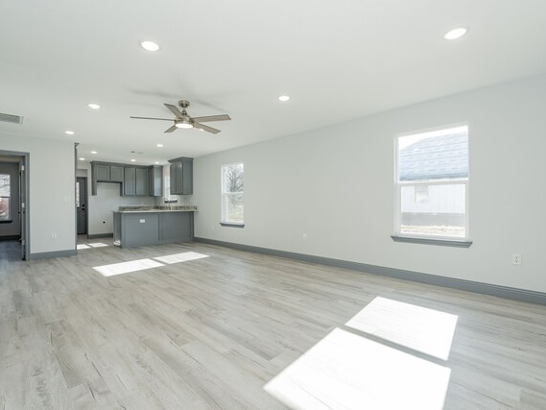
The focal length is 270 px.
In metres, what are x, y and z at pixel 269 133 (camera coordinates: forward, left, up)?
(5.35, 0.09, 1.39)

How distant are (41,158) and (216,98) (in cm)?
428

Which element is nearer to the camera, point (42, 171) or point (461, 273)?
point (461, 273)

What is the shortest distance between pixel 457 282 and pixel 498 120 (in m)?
1.99

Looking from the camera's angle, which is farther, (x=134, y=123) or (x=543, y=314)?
(x=134, y=123)

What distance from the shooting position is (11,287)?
3.48m

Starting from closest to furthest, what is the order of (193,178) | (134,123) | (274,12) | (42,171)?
1. (274,12)
2. (134,123)
3. (42,171)
4. (193,178)

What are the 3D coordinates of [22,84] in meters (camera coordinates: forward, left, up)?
(2.89, 2.77, 1.34)

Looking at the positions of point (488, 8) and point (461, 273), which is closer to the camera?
point (488, 8)

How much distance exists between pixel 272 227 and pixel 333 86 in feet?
10.7

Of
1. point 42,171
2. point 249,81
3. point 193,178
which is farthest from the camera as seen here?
point 193,178

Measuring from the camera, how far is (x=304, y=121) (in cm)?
458

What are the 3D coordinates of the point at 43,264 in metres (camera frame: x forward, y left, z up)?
(4.80, 4.20, -1.09)

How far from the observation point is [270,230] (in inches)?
230

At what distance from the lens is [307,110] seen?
4.06 meters

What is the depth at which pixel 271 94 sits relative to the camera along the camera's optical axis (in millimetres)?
3424

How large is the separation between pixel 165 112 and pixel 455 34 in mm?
3446

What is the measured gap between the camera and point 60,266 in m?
4.66

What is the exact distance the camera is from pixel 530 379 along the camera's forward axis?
5.84 ft

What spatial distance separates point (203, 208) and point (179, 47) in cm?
559

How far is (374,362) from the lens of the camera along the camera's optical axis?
1.93m

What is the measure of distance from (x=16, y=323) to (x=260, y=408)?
2512mm

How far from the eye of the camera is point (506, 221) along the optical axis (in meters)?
3.26
